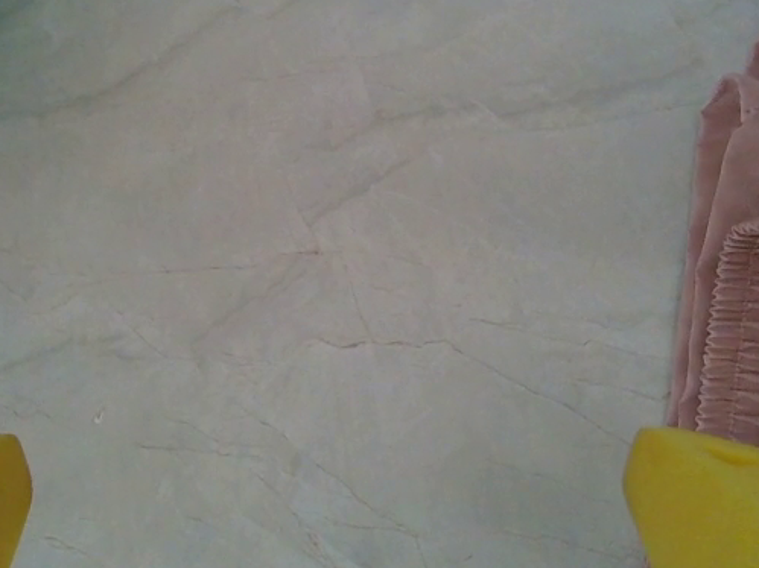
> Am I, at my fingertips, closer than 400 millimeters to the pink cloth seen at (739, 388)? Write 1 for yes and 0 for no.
1
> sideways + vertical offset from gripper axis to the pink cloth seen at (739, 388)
right: 153 millimeters / down: 72 millimeters
